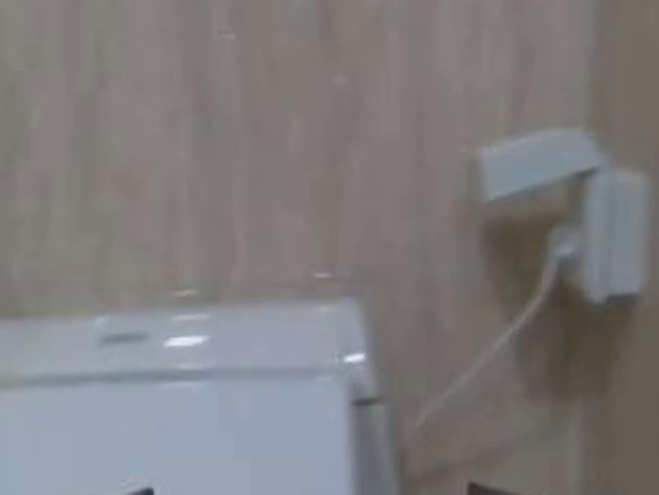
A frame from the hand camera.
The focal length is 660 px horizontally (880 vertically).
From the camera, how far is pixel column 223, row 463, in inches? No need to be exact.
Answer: ~16in
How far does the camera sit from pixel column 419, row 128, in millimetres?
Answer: ~739mm
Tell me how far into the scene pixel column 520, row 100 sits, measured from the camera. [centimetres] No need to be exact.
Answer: ~73cm
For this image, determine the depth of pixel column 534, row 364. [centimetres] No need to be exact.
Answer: ~70cm
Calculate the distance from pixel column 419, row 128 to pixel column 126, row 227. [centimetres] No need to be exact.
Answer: ~34cm
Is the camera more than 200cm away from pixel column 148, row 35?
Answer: no
